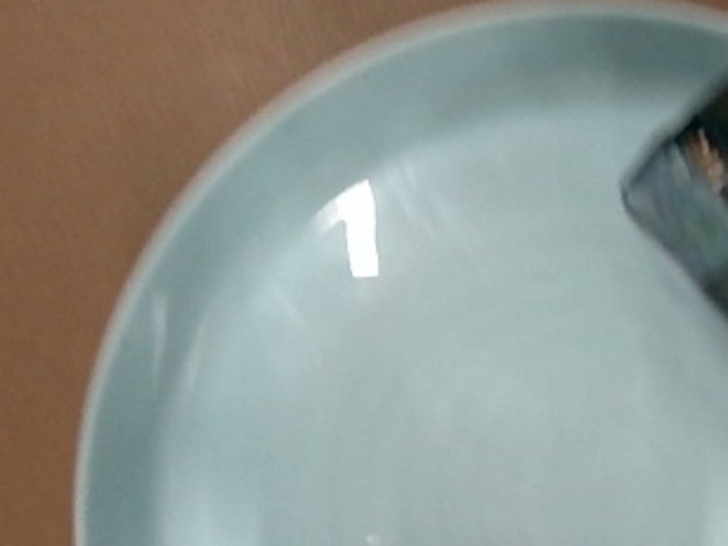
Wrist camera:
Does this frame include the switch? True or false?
False

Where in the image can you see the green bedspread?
Not visible

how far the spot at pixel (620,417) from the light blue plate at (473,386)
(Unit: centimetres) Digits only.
3.0

